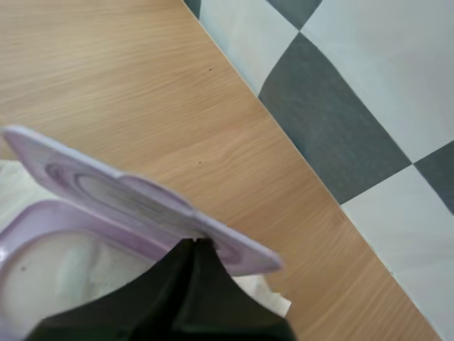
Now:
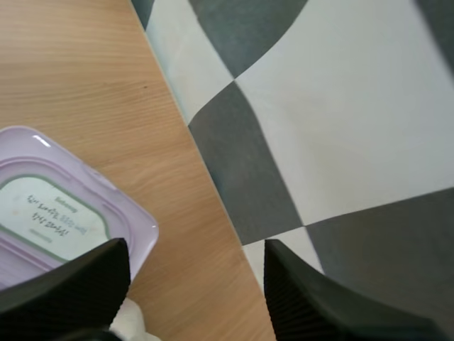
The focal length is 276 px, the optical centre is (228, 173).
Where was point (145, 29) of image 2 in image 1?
[198, 18]
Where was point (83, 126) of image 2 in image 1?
[165, 114]
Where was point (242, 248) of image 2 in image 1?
[341, 207]
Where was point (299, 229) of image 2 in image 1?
[407, 169]
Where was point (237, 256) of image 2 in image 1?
[337, 215]
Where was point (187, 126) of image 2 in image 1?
[257, 97]
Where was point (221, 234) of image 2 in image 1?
[315, 195]
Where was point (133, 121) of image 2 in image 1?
[206, 102]
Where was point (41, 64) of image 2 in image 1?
[121, 68]
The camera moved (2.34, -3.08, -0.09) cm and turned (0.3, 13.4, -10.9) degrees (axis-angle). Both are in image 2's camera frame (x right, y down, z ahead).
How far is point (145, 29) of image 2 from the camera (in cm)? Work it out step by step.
Same point in image 1: (198, 18)
Lens distortion: small
Without the rotation = (198, 18) rotated by (-0.3, -13.4, 10.9) degrees = (162, 4)
Disparity in y = 4 − 29 = -25 px
Pixels from centre = 4 − 173 = -169 px
Depth = (focal length × move down − pixels from centre × move ahead) ÷ disparity = (276 × (-3.08) − (-169) × (-0.09)) ÷ (-25) = (-850.08 − 15.21) ÷ (-25) = -865.29 ÷ (-25) = 34.6 cm
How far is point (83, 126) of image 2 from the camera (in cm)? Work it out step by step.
Same point in image 1: (165, 114)
Lens distortion: small
Without the rotation = (165, 114) rotated by (-0.3, -13.4, 10.9) degrees = (106, 93)
Disparity in y = 93 − 126 = -33 px
Pixels from centre = 93 − 173 = -80 px
Depth = (focal length × move down − pixels from centre × move ahead) ÷ disparity = (276 × (-3.08) − (-80) × (-0.09)) ÷ (-33) = (-850.08 − 7.2) ÷ (-33) = -857.28 ÷ (-33) = 26.0 cm
